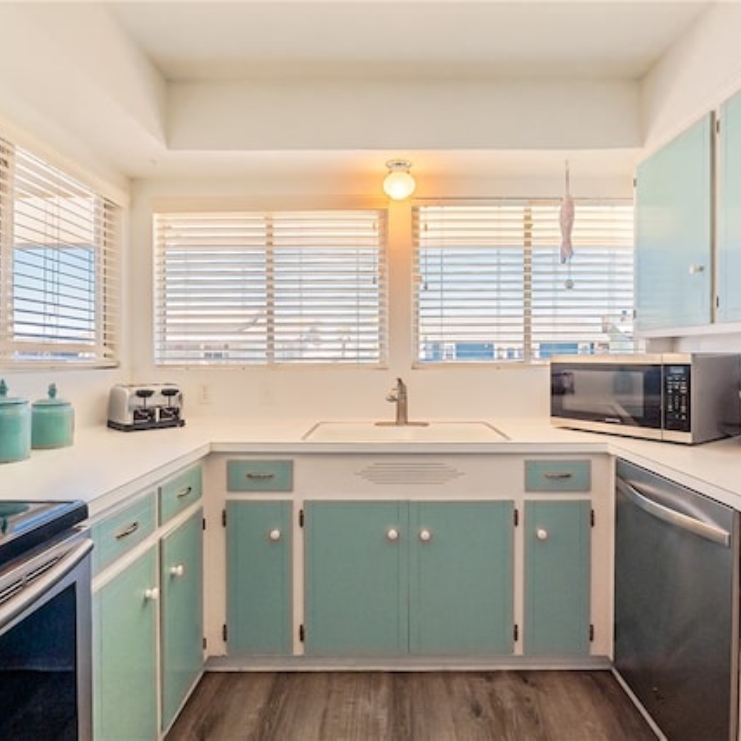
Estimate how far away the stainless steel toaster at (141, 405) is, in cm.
222.9
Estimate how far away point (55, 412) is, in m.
1.770
